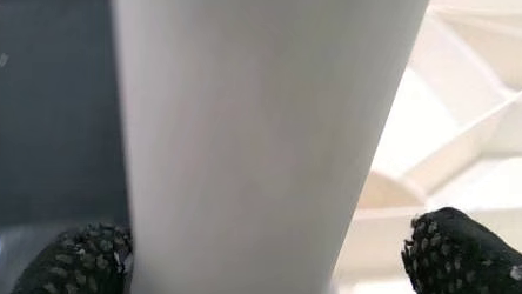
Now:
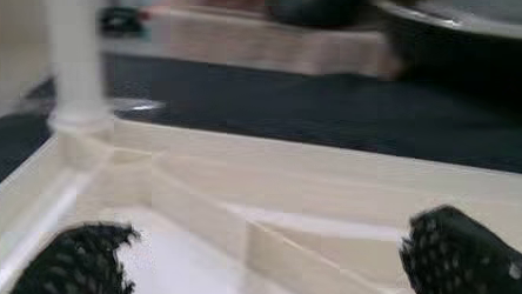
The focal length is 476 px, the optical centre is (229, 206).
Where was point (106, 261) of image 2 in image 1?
on the gripper
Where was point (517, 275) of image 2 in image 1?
on the gripper
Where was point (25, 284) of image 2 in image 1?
on the gripper
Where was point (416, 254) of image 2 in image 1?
on the gripper
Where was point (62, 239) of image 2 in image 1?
on the gripper
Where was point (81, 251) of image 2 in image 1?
on the gripper
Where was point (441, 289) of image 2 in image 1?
on the gripper
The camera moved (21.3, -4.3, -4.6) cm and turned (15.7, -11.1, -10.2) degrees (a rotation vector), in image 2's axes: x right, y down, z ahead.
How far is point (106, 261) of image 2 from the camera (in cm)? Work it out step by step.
In image 1: it moves with the camera, so can't triangulate
Estimated depth ≈ 8.8 cm
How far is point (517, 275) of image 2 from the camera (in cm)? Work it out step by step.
In image 1: it moves with the camera, so can't triangulate
Estimated depth ≈ 7.2 cm
